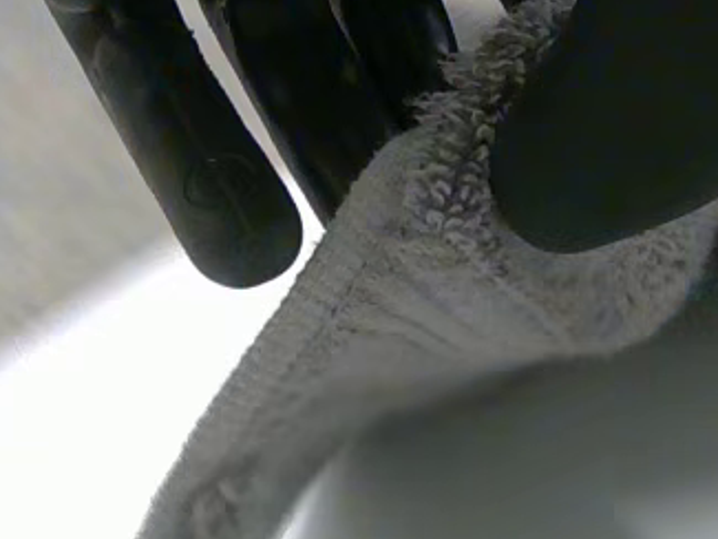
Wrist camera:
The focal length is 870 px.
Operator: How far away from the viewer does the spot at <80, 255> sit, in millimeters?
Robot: Around 613 millimeters.
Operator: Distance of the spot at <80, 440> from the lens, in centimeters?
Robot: Around 47.9 centimeters.
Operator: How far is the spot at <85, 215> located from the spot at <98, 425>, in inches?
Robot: Around 6.9 inches.
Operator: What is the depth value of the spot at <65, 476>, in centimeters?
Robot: Around 44.5 centimeters.
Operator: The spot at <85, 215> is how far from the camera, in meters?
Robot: Around 0.609 meters.
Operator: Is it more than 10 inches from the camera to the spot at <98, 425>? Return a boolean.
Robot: True
